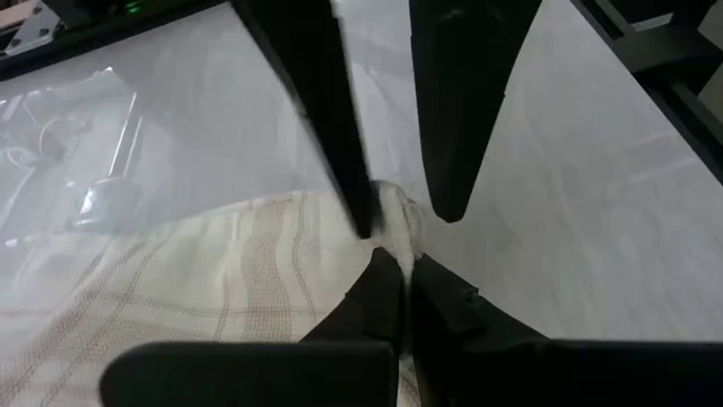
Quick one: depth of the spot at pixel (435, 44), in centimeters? 8.3 cm.
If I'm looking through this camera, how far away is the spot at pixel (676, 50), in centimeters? 17.0 cm.
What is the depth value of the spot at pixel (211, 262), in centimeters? 17.5 cm.
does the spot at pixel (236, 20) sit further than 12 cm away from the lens Yes.
